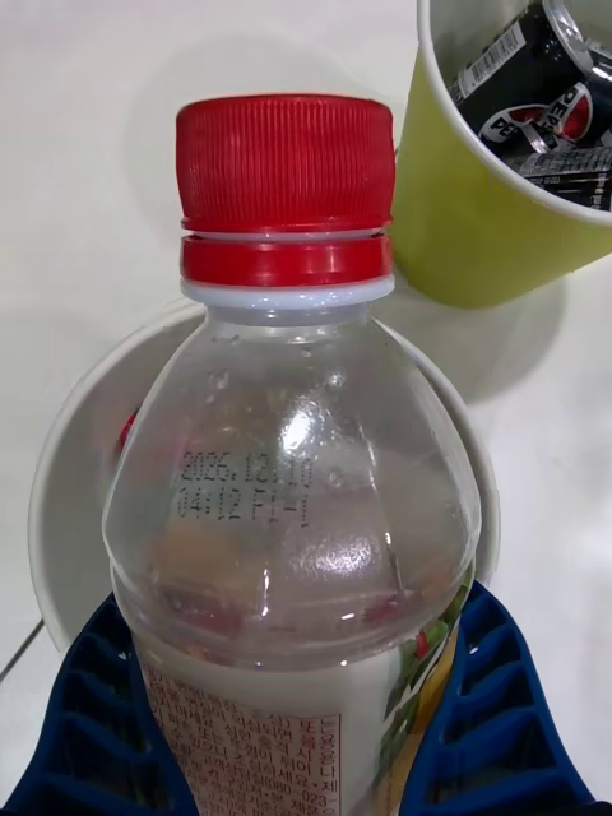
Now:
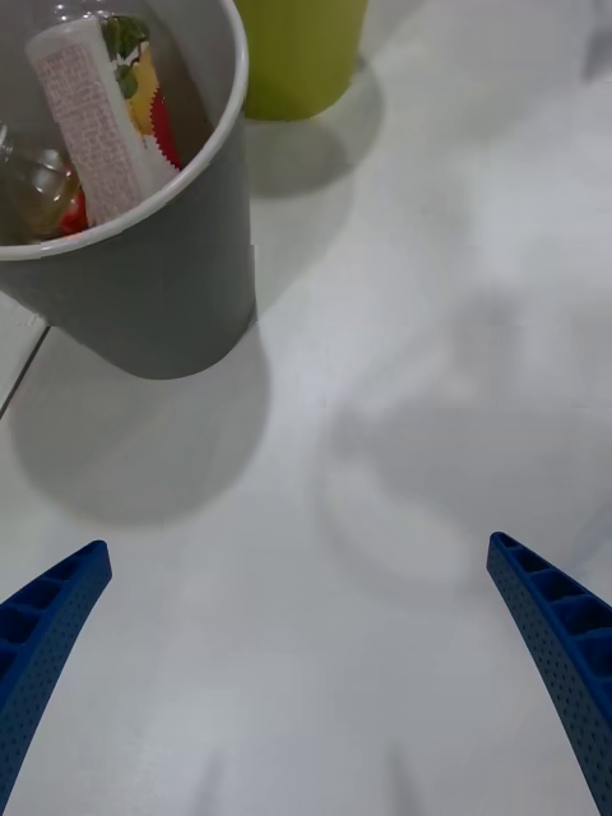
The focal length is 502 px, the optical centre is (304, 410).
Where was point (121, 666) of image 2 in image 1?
out of view
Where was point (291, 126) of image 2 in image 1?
[457, 316]
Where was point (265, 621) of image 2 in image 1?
out of view
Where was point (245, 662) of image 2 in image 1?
out of view
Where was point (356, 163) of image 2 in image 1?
[511, 387]
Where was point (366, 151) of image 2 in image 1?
[526, 375]
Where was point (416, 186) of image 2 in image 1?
[563, 436]
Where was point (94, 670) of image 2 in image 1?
out of view
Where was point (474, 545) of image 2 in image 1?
out of view
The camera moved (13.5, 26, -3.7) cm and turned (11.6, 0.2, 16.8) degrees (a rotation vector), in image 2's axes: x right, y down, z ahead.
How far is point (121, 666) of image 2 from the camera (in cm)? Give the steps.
In image 1: out of view, so can't triangulate
Estimated depth ≈ 37.3 cm
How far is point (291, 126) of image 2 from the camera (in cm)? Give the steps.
In image 1: (457, 316)
Lens distortion: small
With the camera's turn undone = (457, 316) rotated by (-11.6, -0.2, -16.8) degrees = (433, 379)
Parallax in y = 379 - 126 = 253 px
Pixels from centre = 379 - 410 = -31 px
Depth = (focal length · move down - pixels from centre · move ahead) / parallax = (502 · 26 - (-31) · (-3.7)) / 253 = (13052 - 114.7) / 253 = 12937.3 / 253 = 51.1 cm
